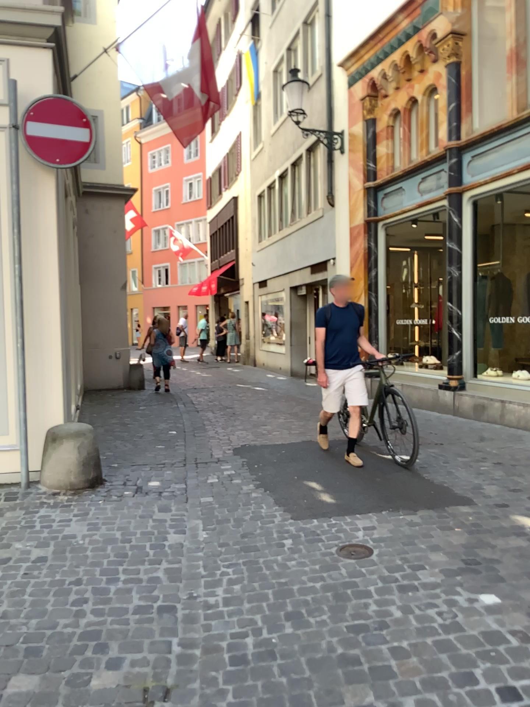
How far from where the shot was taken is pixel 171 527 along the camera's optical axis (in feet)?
12.2

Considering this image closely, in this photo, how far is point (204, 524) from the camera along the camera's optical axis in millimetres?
3764

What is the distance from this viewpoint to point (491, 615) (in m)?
2.53

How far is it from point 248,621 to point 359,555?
0.86 m

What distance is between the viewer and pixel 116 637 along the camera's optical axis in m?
2.47

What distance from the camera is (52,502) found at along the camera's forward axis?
4129mm

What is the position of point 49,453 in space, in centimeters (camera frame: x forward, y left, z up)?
(450, 167, -78)

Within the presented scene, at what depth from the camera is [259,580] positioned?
9.78 feet

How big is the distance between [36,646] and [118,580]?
613 mm

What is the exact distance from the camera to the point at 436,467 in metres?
4.93

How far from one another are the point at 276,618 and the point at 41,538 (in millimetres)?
1645

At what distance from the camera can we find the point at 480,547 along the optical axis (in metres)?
3.27

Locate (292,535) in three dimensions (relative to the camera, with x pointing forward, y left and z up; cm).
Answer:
(353, -16, -111)

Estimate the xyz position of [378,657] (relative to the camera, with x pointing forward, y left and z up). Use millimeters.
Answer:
(2277, -437, -1191)

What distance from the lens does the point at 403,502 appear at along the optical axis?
405cm
